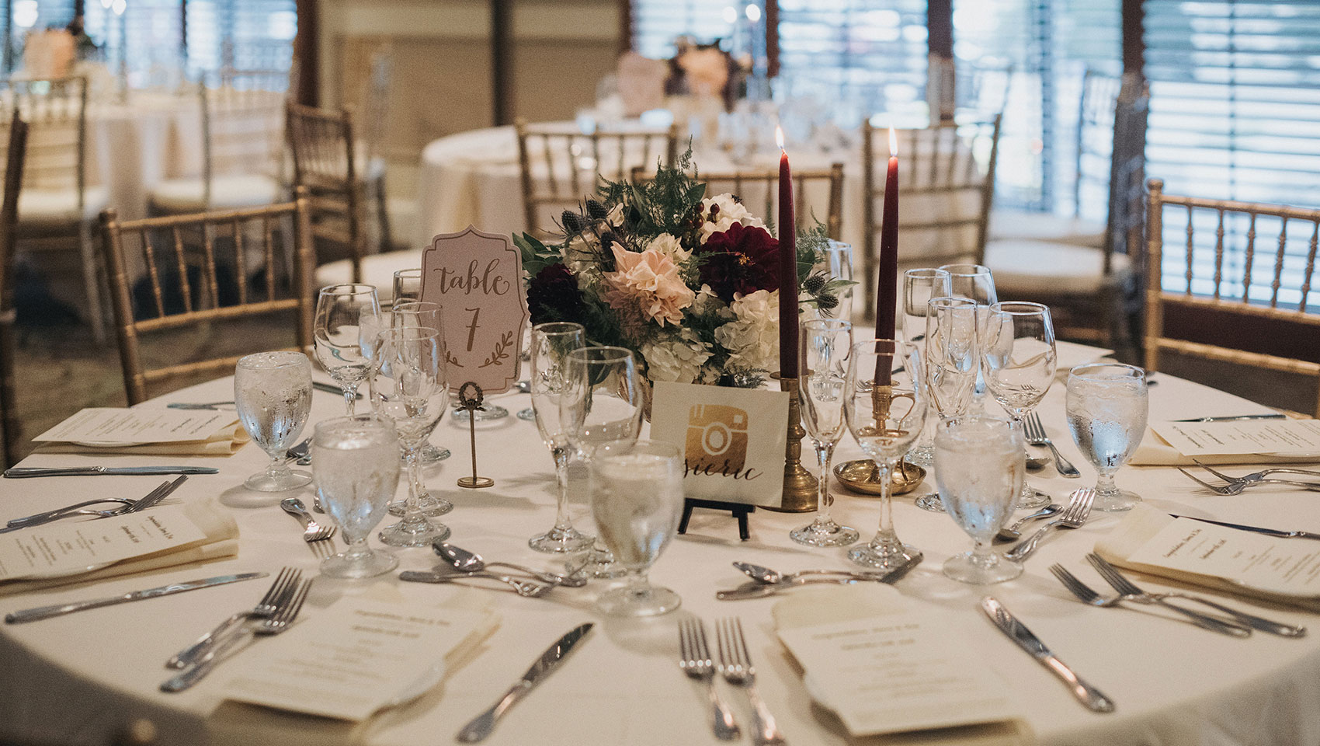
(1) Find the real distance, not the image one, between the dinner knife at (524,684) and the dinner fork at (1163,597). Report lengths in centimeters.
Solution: around 52.3 cm
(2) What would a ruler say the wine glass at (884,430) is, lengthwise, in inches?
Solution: around 7.7 in
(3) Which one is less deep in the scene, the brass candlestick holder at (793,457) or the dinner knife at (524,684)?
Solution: the dinner knife
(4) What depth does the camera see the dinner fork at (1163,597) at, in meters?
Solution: around 1.381 m
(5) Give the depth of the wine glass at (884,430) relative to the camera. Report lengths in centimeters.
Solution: around 146.3 cm
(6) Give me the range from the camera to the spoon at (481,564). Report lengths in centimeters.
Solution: around 144.9 cm
